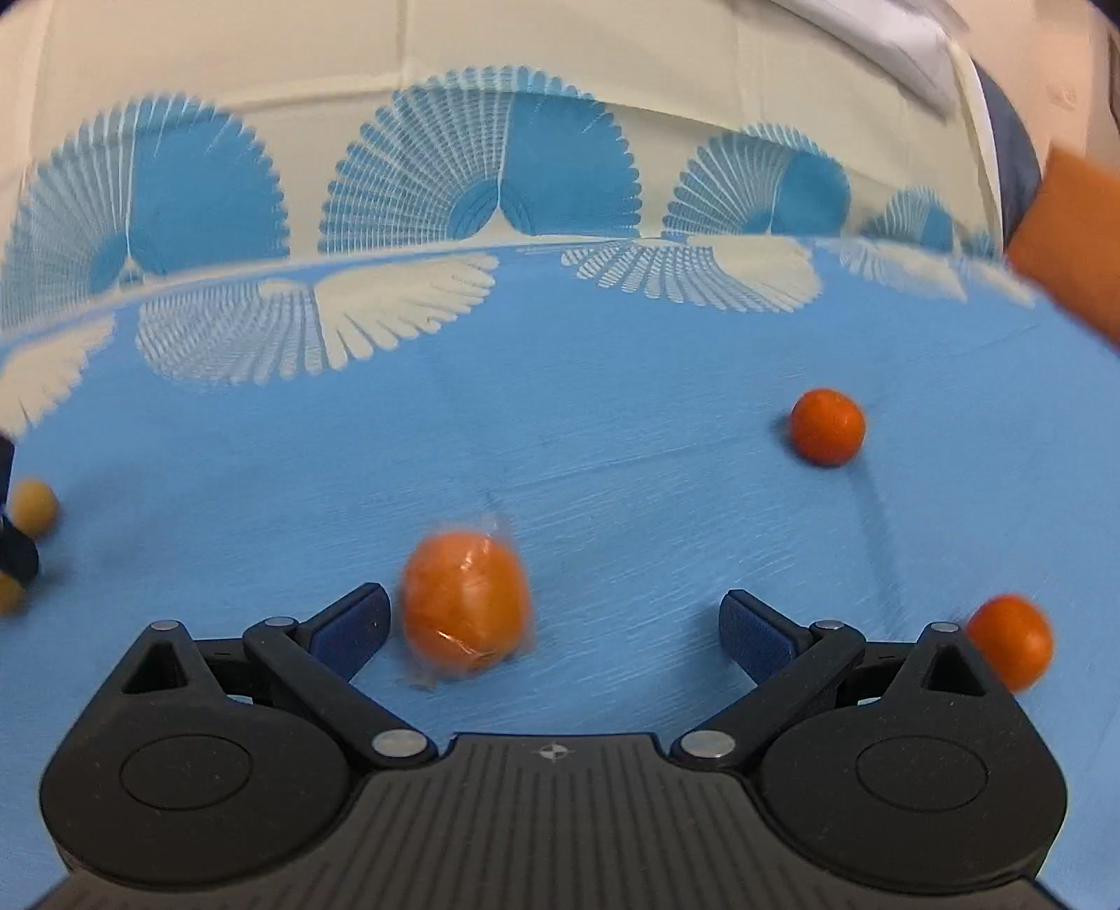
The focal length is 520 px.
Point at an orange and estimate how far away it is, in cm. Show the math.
Pixel: (464, 586)
Endpoints: (463, 531), (469, 673)
Apparent size = sqrt((469 - 463)**2 + (673 - 531)**2) = 142 px
Real size ~ 3.8 cm
Depth = focal length * real size / apparent size = 520 * 3.8 / 142 = 13.9 cm
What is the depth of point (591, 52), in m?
0.342
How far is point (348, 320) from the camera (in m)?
0.291
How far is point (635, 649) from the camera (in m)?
0.143
